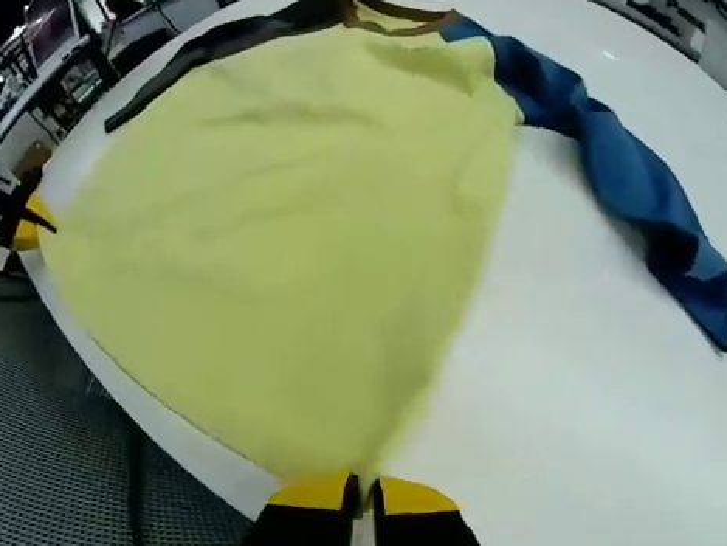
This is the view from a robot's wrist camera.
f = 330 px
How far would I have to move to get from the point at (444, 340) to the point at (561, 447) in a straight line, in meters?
I get 0.072 meters.
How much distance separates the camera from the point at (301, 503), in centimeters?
It's roughly 7.5 centimeters from the lens.
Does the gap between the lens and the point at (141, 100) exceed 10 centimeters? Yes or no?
yes
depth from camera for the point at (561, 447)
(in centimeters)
It's roughly 10.5 centimeters from the lens.
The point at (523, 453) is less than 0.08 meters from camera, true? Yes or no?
no
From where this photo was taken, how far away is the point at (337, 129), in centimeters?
Somewhere near 19.2 centimeters.
